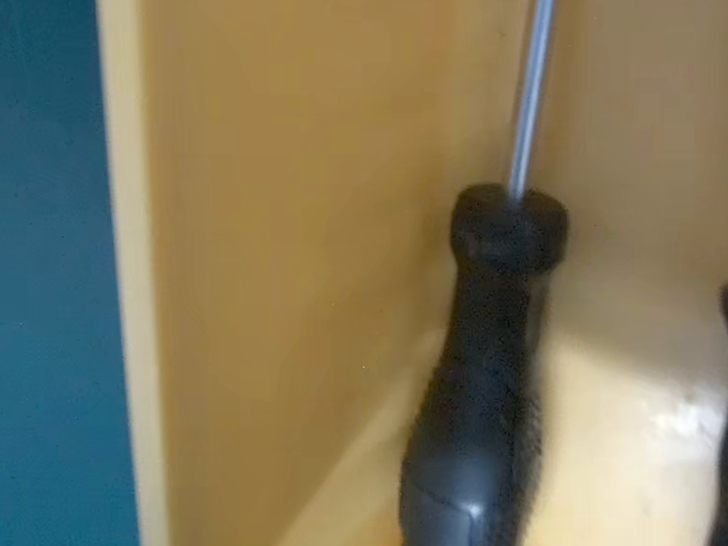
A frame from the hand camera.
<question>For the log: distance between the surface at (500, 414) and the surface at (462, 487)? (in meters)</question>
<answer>0.014 m</answer>
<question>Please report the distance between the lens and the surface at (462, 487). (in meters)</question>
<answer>0.115 m</answer>
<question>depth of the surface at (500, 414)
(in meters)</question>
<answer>0.113 m</answer>
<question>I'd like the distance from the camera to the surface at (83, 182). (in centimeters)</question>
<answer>19.8 cm</answer>
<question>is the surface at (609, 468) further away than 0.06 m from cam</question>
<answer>yes</answer>
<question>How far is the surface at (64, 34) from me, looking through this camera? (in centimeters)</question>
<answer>18.6 cm</answer>
